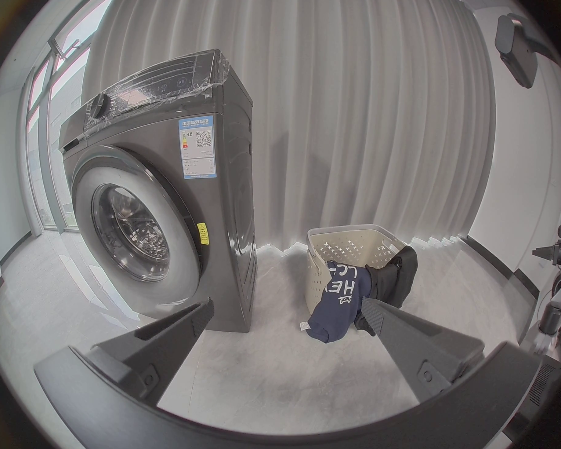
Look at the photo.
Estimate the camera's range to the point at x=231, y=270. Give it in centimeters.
It's about 38 cm away.
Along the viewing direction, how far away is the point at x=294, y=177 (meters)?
Depth: 0.83 m.
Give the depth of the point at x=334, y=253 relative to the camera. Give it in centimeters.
About 70 cm.
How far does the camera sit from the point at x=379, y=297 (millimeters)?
Somewhere near 430 mm.
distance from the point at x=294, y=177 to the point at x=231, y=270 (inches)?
Best guess: 24 in.
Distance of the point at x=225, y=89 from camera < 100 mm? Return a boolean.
False
